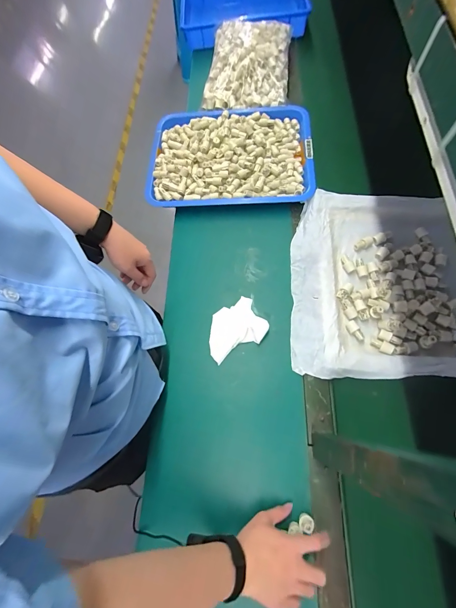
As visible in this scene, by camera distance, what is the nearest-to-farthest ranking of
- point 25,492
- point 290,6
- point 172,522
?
point 25,492
point 172,522
point 290,6

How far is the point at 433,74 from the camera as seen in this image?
0.251 metres

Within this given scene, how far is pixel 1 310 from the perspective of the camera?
20.0 centimetres

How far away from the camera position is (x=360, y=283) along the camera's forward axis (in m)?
0.633

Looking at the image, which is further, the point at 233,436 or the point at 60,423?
the point at 233,436

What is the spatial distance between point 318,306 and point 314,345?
8.7 centimetres

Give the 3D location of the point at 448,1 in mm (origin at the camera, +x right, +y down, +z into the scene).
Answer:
(175, -240, 223)

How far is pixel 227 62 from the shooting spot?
2.787 feet

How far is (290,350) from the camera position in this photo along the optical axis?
0.589m

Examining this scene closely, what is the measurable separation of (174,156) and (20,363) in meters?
0.731

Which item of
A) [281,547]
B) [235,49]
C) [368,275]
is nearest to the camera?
[281,547]

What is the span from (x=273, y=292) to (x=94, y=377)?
44.0 centimetres

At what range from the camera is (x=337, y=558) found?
0.473 metres

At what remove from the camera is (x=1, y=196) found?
0.705ft

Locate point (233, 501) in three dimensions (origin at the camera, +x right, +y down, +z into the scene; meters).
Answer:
(0.011, 0.373, 0.539)

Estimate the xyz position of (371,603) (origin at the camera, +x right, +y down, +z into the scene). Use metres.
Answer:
(0.242, 0.501, 0.476)

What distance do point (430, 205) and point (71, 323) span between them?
79.0 centimetres

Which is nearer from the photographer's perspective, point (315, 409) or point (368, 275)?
point (315, 409)

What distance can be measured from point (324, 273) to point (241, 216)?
267 mm

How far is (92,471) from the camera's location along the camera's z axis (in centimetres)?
41.2

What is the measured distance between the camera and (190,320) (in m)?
0.648

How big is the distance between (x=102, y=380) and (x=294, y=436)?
1.283ft

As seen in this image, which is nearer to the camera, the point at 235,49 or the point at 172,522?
the point at 172,522
